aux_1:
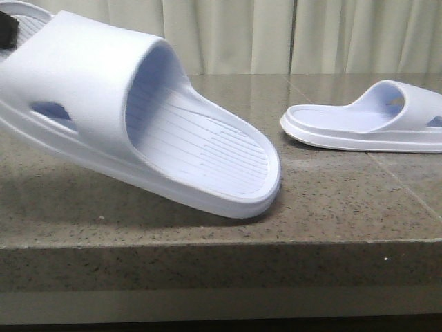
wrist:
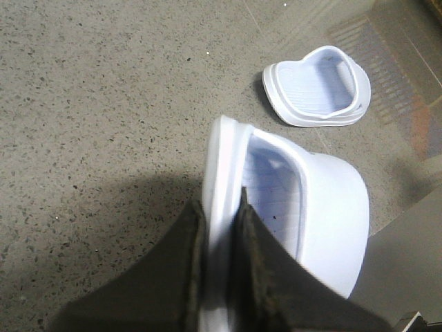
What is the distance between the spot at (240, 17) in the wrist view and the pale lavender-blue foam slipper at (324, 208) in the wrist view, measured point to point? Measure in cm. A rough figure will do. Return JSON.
{"result_cm": 36}
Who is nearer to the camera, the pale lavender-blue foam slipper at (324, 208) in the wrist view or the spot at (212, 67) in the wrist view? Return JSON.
{"result": "pale lavender-blue foam slipper at (324, 208) in the wrist view"}
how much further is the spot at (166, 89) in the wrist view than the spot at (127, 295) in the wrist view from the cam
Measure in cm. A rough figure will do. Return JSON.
{"result_cm": 25}
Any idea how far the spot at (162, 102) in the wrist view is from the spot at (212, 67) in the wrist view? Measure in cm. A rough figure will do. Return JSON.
{"result_cm": 9}
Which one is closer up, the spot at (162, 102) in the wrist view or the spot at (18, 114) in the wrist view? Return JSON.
{"result": "spot at (18, 114) in the wrist view"}
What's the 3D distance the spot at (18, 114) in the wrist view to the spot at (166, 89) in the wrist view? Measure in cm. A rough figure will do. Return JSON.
{"result_cm": 13}
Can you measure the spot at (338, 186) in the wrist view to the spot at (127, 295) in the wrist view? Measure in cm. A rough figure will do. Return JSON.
{"result_cm": 14}
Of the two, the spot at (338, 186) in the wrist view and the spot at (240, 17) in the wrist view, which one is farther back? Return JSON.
{"result": "spot at (240, 17) in the wrist view"}
